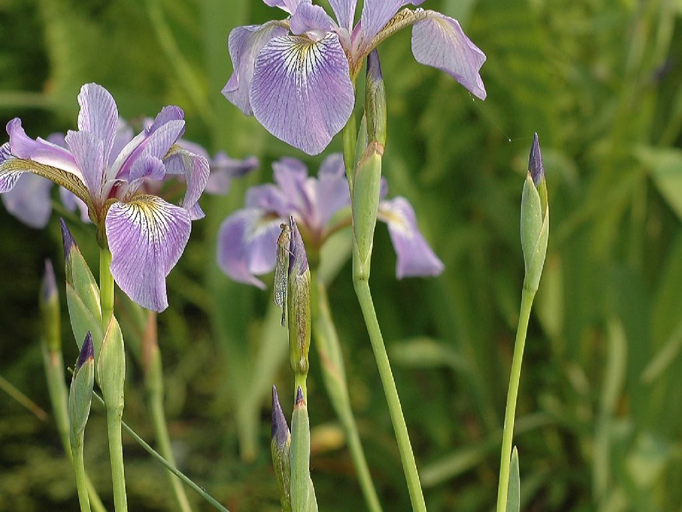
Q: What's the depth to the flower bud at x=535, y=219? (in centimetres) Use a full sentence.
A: Along the camera's viewing axis, the flower bud at x=535, y=219 is 45.6 cm out.
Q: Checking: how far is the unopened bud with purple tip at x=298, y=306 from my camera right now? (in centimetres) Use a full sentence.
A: The camera is separated from the unopened bud with purple tip at x=298, y=306 by 43.5 cm.
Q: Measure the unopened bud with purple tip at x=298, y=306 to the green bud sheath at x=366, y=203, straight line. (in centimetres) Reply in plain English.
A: Straight-line distance, the unopened bud with purple tip at x=298, y=306 to the green bud sheath at x=366, y=203: 3.7 cm.
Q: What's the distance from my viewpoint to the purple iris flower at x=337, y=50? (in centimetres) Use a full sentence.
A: Relative to the camera, the purple iris flower at x=337, y=50 sits at a depth of 44.0 cm.
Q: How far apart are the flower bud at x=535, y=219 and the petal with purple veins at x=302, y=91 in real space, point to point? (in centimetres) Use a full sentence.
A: The flower bud at x=535, y=219 and the petal with purple veins at x=302, y=91 are 8.6 cm apart.
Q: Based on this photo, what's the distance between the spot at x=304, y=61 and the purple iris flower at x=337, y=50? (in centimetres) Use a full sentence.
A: The distance of the spot at x=304, y=61 from the purple iris flower at x=337, y=50 is about 1.1 cm.
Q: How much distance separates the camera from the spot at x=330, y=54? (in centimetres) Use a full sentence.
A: In this image, the depth of the spot at x=330, y=54 is roughly 43.9 cm.
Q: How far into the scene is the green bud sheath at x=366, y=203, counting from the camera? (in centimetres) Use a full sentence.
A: Looking through the camera, the green bud sheath at x=366, y=203 is about 44.1 cm away.
